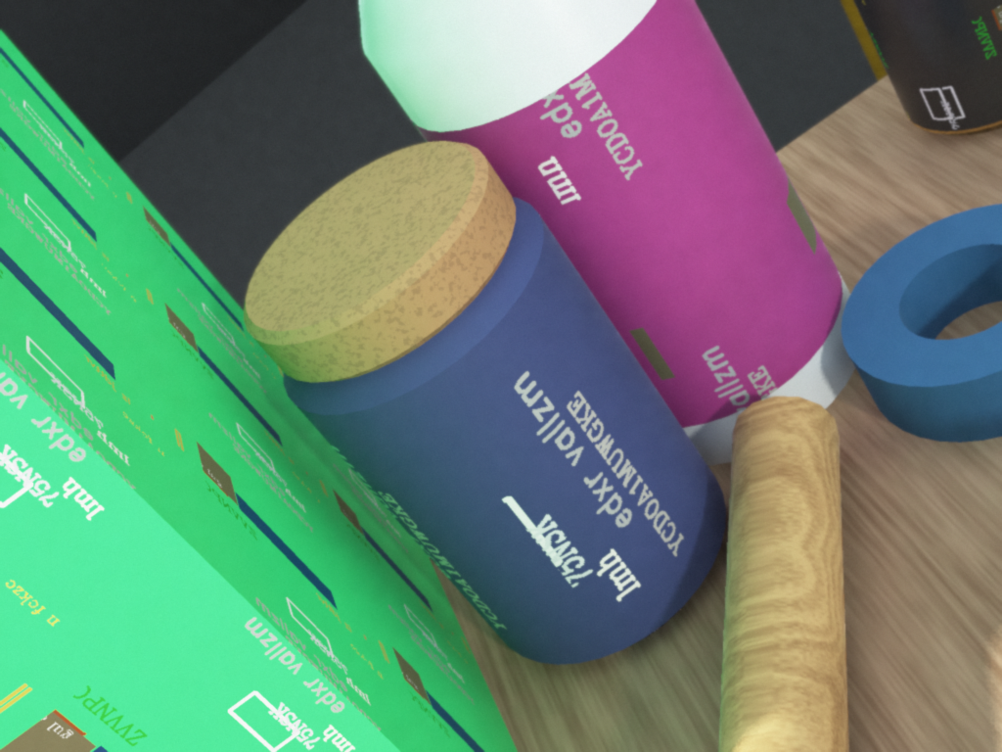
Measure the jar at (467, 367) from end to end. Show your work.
Real span ≈ 12.5 cm
Opposite edges: (319, 197), (679, 609)
Span in the image = √((679 - 319)² + (609 - 197)²) = 547 px
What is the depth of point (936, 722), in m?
0.274
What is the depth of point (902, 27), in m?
0.381
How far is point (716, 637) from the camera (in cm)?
31.9
